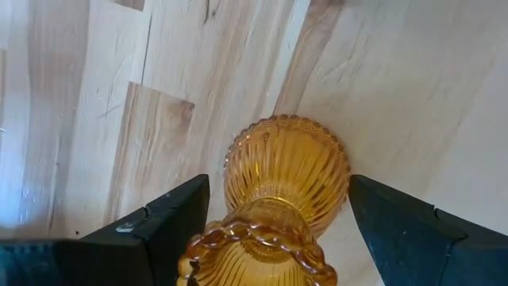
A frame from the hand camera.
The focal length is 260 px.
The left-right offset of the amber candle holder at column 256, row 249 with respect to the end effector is 1.0 centimeters to the left.
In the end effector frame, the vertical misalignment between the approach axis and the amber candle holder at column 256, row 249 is 0.3 centimeters down.
